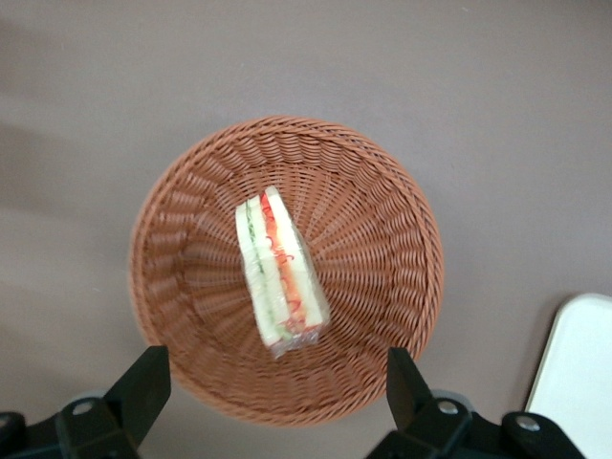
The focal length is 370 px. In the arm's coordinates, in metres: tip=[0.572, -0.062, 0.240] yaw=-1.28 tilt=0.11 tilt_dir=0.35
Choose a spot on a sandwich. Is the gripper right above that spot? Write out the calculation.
Sandwich: at (278, 272)
Where the gripper would land: (292, 294)
Error right in the image: about -0.011 m
Error up in the image: about 0.016 m
Image right, in the arm's axes = (cos(yaw), sin(yaw)) = (cos(-1.28), sin(-1.28)) = (0.287, -0.958)
Image up, in the arm's axes = (-sin(yaw), cos(yaw)) = (0.958, 0.287)
Move = error right * image right + error up * image up = -0.011 * (0.287, -0.958) + 0.016 * (0.958, 0.287) = (0.012, 0.015) m
New position = tip + move = (0.572, -0.062) + (0.012, 0.015) = (0.584, -0.047) m
Distance to move = sqrt(0.012^2 + 0.015^2) = 0.019 m
Lined up (within 0.02 m)? 0.019 < 0.02, so yes
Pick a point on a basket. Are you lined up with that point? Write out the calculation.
Basket: at (391, 249)
Where the gripper would land: (292, 294)
Error right in the image: about 0.099 m
Error up in the image: about 0.023 m
Image right, in the arm's axes = (cos(yaw), sin(yaw)) = (cos(-1.28), sin(-1.28)) = (0.287, -0.958)
Image up, in the arm's axes = (-sin(yaw), cos(yaw)) = (0.958, 0.287)
Move = error right * image right + error up * image up = 0.099 * (0.287, -0.958) + 0.023 * (0.958, 0.287) = (0.050, -0.088) m
New position = tip + move = (0.572, -0.062) + (0.050, -0.088) = (0.622, -0.150) m
Distance to move = sqrt(0.050^2 + (-0.088)^2) = 0.101 m
Lined up (within 0.02 m)? 0.101 >= 0.02, so no
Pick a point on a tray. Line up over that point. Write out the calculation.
Tray: at (578, 378)
Where the gripper would land: (292, 294)
Error right in the image: about 0.309 m
Error up in the image: about -0.123 m
Image right, in the arm's axes = (cos(yaw), sin(yaw)) = (cos(-1.28), sin(-1.28)) = (0.287, -0.958)
Image up, in the arm's axes = (-sin(yaw), cos(yaw)) = (0.958, 0.287)
Move = error right * image right + error up * image up = 0.309 * (0.287, -0.958) + (-0.123) * (0.958, 0.287) = (-0.029, -0.331) m
New position = tip + move = (0.572, -0.062) + (-0.029, -0.331) = (0.543, -0.393) m
Distance to move = sqrt((-0.029)^2 + (-0.331)^2) = 0.332 m
Lined up already (within 0.02 m)? 0.332 >= 0.02, so no
